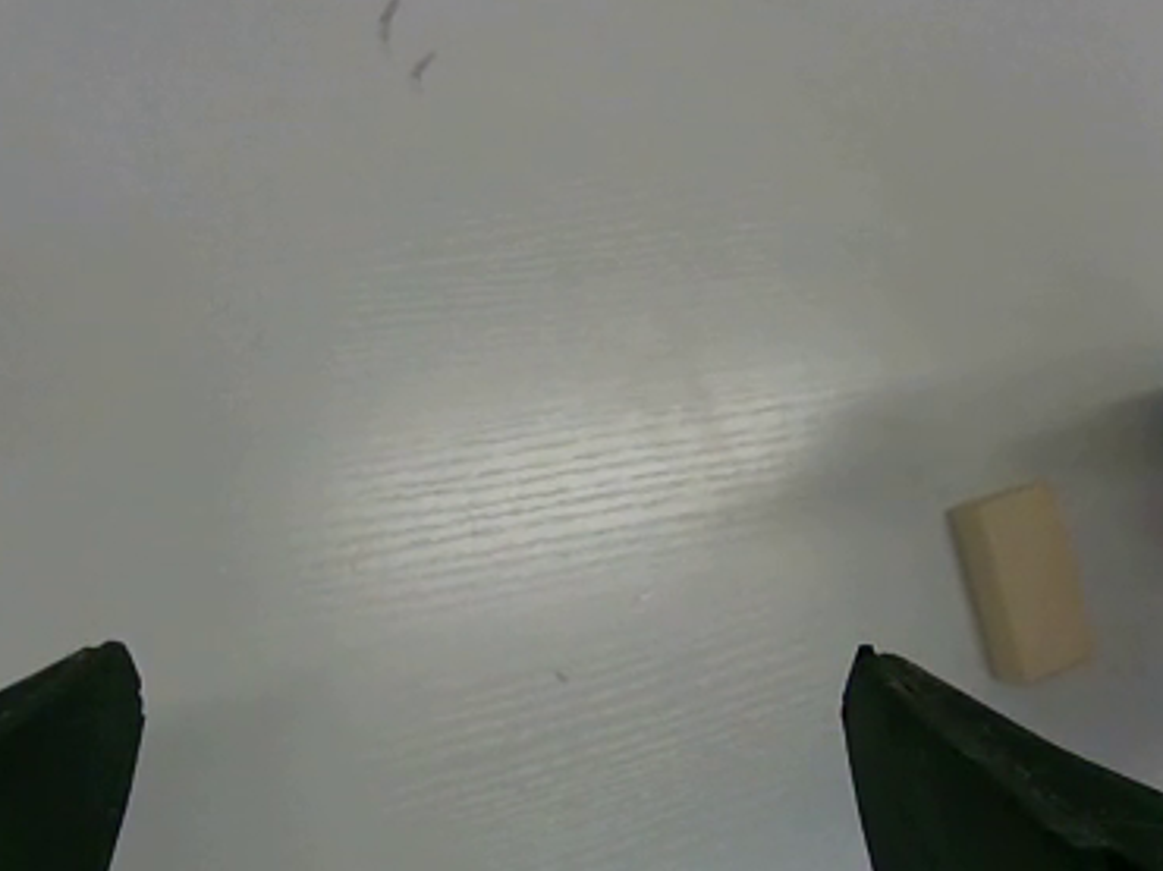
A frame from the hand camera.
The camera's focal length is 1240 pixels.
If you faced the camera, which of your ears, right or left, would be farther from the pale wood block at <1016, 554>?
[A] right
[B] left
Answer: [A]
Swinging the camera left or right: which one points it more away from the pale wood block at <1016, 554>?
[A] right
[B] left
Answer: [B]
